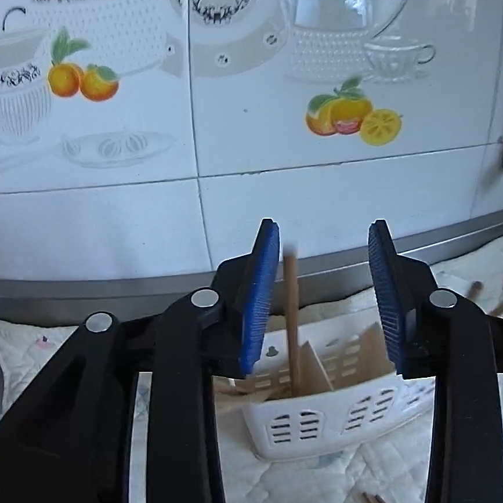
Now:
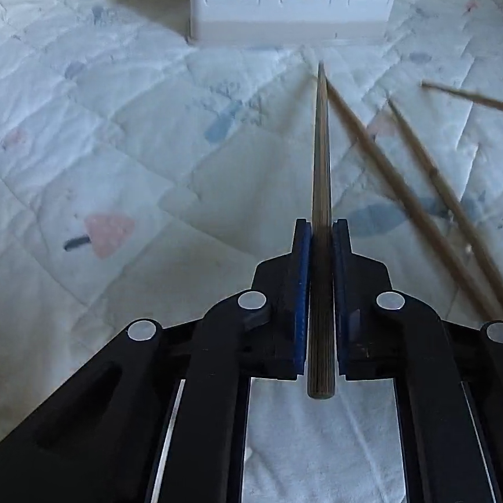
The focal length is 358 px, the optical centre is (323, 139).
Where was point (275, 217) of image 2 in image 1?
out of view
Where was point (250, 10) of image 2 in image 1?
[313, 445]
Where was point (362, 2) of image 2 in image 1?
[414, 403]
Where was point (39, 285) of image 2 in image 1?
out of view
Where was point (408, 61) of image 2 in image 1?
hidden
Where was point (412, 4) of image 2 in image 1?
hidden
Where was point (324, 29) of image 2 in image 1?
[380, 430]
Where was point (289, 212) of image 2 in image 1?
out of view
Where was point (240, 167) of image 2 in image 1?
out of view
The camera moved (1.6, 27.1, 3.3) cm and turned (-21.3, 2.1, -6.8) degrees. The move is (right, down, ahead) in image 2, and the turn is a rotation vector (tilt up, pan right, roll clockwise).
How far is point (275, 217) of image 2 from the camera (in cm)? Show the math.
Same point in image 1: out of view, so can't triangulate
Estimated depth ~ 17.3 cm
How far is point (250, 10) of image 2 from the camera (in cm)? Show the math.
Same point in image 1: (313, 445)
Lens distortion: too large to triangulate
Estimated depth ~ 27.9 cm
